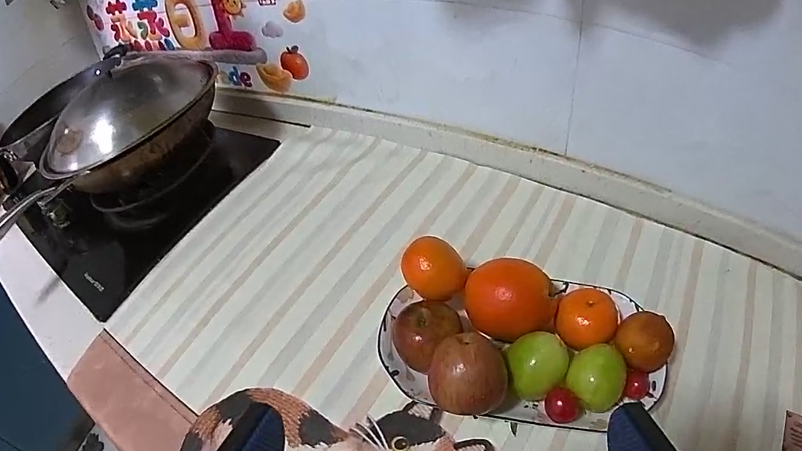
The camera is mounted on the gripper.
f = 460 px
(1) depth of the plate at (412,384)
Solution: 40.3 centimeters
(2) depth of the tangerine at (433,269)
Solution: 41.3 centimeters
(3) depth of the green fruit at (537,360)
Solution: 36.8 centimeters
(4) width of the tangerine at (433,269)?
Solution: 6.3 centimeters
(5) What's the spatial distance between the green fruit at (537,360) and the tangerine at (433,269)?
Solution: 12.3 centimeters
